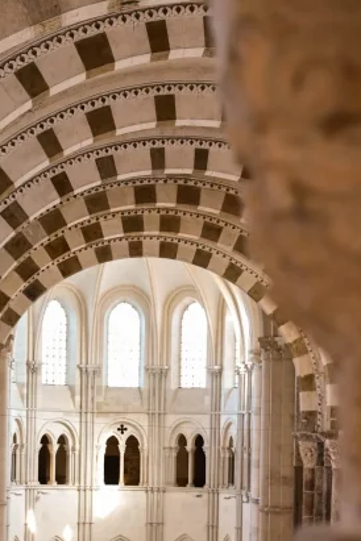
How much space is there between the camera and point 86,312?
118ft

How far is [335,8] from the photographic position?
2.23 meters

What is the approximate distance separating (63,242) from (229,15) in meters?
19.6

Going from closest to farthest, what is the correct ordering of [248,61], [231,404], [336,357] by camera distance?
1. [248,61]
2. [336,357]
3. [231,404]

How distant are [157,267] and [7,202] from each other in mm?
20457

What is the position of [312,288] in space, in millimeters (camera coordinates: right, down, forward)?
(214, 30, 2358)

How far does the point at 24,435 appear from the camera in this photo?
3556 cm

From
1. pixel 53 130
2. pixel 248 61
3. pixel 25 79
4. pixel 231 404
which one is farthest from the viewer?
pixel 231 404

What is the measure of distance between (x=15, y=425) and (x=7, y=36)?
82.8ft

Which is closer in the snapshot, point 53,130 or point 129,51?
point 129,51

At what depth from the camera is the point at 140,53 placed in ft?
40.9

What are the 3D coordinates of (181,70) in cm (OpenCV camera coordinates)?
(1, -207, 1513)

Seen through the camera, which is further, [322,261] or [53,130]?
[53,130]

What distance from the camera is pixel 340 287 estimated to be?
7.68ft

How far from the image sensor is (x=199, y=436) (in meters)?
36.3

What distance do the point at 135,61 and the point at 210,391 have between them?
2389 centimetres

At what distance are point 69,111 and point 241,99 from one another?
12.6 metres

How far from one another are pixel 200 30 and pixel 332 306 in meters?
10.4

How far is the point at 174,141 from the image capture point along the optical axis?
1781 cm

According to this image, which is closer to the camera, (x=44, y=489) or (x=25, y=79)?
(x=25, y=79)

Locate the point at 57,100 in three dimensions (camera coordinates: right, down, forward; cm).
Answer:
(-122, -168, 1453)

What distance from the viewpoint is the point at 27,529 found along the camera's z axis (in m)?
35.4

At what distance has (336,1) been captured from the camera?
2.23 meters
